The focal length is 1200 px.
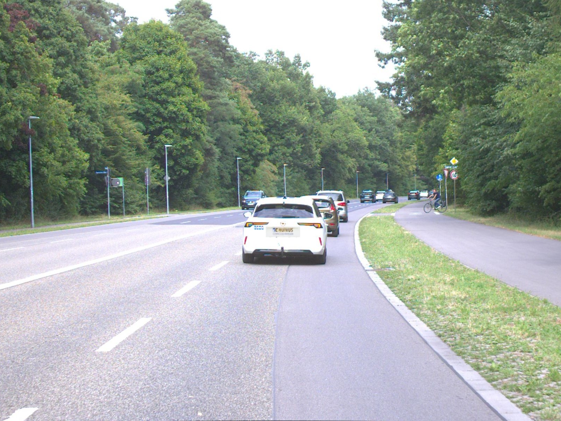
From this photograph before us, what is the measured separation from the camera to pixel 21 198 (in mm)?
61342

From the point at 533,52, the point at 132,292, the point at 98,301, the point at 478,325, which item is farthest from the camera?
the point at 533,52

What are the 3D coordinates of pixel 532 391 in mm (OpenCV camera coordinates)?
(1913, 1363, 9136)

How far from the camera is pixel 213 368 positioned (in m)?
10.3

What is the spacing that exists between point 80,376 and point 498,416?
3446mm

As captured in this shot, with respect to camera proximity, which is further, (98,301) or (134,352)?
(98,301)

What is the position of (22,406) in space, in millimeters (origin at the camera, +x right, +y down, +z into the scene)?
(-1802, 1359, 8367)

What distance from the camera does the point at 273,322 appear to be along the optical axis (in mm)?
13961

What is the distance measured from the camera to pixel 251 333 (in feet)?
42.4

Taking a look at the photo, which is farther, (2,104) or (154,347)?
(2,104)

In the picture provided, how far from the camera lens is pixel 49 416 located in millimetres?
7948

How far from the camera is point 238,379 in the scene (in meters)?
9.73

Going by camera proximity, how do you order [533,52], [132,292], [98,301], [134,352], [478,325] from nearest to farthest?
[134,352] → [478,325] → [98,301] → [132,292] → [533,52]

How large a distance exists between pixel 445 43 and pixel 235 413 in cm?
4705

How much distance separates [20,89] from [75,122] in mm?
17323

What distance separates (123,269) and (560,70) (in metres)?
22.2

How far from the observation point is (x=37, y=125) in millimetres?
58153

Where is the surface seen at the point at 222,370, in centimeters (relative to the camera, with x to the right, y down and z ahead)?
(-49, 134, 1017)

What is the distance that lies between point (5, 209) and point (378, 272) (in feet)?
132

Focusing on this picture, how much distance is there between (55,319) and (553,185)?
3393 centimetres

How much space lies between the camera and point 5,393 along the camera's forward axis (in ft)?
29.2

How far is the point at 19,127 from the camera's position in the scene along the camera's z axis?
5058 centimetres

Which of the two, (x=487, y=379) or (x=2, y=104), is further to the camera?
(x=2, y=104)
